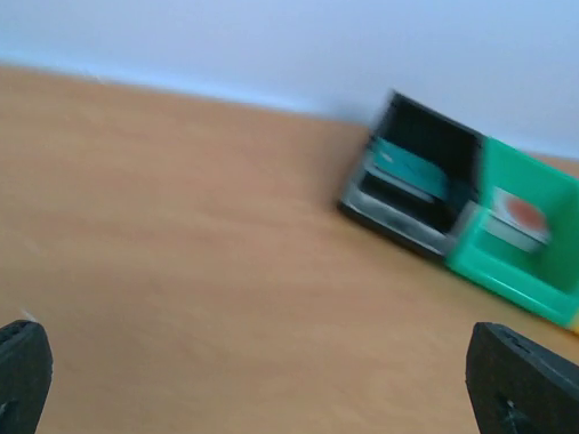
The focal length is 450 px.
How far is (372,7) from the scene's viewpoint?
0.519 m

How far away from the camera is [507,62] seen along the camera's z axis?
24.02 inches

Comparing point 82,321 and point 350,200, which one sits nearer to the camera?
point 82,321

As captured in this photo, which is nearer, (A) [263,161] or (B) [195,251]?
(B) [195,251]

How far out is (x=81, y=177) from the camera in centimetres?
39.2

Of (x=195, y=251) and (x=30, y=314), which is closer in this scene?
(x=30, y=314)

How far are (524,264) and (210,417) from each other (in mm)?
383

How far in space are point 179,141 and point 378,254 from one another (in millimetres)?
236

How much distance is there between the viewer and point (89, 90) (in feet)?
1.560

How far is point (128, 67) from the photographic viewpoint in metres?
0.527

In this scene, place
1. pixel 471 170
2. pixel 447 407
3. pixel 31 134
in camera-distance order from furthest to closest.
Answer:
pixel 471 170 → pixel 31 134 → pixel 447 407

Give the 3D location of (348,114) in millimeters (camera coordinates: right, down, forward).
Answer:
(83, -145, 634)

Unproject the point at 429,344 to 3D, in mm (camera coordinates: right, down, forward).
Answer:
(119, 108, 396)

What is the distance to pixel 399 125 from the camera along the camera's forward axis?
54.8 cm

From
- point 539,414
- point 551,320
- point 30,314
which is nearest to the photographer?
point 539,414

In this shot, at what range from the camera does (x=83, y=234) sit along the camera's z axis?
0.354 meters

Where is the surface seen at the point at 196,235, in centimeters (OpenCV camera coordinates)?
(-8.2, 1.6, 39.2)

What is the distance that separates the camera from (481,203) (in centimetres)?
43.1

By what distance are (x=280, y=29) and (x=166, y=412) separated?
426 mm

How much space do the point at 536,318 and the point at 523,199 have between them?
0.504 ft

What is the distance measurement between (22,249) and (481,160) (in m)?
0.442

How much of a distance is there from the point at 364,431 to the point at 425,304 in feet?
0.464

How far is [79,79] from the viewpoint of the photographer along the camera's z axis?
1.585 ft
